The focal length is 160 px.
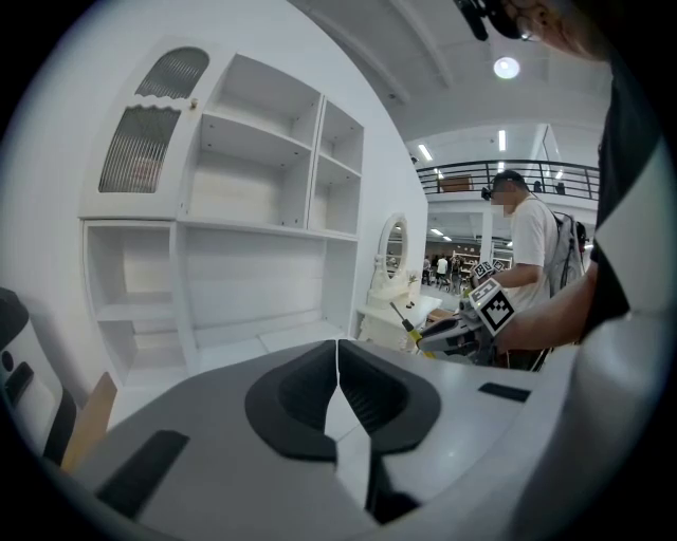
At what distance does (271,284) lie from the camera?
29.39 inches

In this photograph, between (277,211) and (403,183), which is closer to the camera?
(277,211)

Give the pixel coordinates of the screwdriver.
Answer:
(410, 329)

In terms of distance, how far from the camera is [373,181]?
3.857ft

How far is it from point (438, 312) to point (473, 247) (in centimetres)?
530.6

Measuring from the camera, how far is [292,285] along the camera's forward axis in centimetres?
82.6

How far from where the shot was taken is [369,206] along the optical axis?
117.7cm

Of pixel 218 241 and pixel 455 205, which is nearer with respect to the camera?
pixel 218 241

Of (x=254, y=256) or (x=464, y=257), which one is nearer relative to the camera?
(x=254, y=256)

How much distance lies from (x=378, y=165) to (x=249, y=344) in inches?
60.51

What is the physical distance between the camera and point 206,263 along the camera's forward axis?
54.1 cm

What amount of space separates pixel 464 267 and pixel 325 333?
6481 mm

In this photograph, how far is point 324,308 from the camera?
96.4 centimetres

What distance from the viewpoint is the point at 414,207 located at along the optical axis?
1820mm

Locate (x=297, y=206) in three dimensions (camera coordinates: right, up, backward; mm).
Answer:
(-153, 237, -580)

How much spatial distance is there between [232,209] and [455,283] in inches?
279.47

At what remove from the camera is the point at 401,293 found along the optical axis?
4.909ft

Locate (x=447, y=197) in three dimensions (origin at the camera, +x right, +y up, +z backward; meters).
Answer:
(2.892, 1.869, -3.498)
